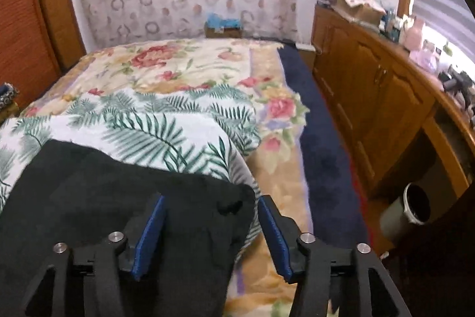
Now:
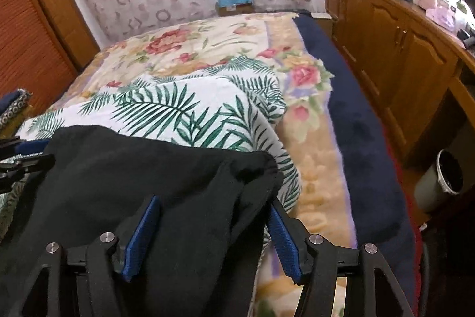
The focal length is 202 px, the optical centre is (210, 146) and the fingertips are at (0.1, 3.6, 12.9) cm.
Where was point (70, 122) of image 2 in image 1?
[60, 134]
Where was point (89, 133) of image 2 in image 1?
[86, 153]
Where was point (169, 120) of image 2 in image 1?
[158, 152]
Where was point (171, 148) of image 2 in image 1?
[165, 173]
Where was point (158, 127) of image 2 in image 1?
[147, 157]
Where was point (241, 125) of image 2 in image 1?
[222, 165]
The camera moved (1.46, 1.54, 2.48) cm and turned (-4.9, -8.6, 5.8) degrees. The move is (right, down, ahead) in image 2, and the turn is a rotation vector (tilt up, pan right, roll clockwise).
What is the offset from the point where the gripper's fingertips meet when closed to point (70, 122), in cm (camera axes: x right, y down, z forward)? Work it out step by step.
Match in image 1: (60, 134)
Lens distortion: too large to triangulate
Depth ≈ 23.3 cm
Right of the camera ≈ -19.7 cm
Down from the camera ≈ -3.3 cm
From the fingertips = (right, down, depth) − fingertips = (-19.7, -3.3, 23.3) − (0.1, 3.6, 12.9) = (-19.8, -6.9, 10.4) cm
Would closing now pinch that exact spot? no
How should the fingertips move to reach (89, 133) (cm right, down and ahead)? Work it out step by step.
Match in image 1: (86, 153)
Lens distortion: too large to triangulate
Depth ≈ 17.2 cm
Right of the camera ≈ -11.9 cm
Down from the camera ≈ -1.2 cm
From the fingertips = (right, down, depth) − fingertips = (-11.9, -1.2, 17.2) − (0.1, 3.6, 12.9) = (-12.0, -4.8, 4.3) cm
Would closing now pinch that exact spot? no
